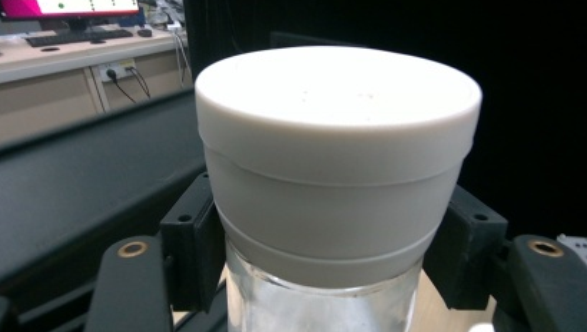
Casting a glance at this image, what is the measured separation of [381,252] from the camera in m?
0.062

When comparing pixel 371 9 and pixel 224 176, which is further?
pixel 371 9

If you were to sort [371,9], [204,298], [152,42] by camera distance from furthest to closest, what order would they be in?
[152,42] > [371,9] > [204,298]

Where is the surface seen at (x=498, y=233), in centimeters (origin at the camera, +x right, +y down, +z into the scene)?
(4.9, 1.6, 7.3)

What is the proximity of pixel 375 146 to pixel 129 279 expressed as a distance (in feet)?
0.169

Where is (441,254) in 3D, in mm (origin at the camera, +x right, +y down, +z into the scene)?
(40, 24, 84)

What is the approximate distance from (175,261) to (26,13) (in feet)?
6.883

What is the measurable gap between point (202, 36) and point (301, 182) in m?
1.768

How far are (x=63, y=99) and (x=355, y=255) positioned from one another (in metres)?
1.791

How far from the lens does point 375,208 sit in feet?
0.182

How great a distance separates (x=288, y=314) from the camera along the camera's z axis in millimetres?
71

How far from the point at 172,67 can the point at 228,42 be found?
1.535 feet

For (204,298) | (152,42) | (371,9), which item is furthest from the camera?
(152,42)

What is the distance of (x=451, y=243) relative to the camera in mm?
80

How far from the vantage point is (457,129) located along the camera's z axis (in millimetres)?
54

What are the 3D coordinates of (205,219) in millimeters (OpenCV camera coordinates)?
(-22, 13, 76)

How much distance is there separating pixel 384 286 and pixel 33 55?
5.823 feet

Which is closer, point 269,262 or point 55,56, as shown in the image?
point 269,262

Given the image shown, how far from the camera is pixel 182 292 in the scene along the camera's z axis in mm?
77

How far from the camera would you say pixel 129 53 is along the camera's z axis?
1602 millimetres

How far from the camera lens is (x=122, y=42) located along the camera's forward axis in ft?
5.249

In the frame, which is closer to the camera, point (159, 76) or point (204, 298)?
point (204, 298)

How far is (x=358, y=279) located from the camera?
65 mm
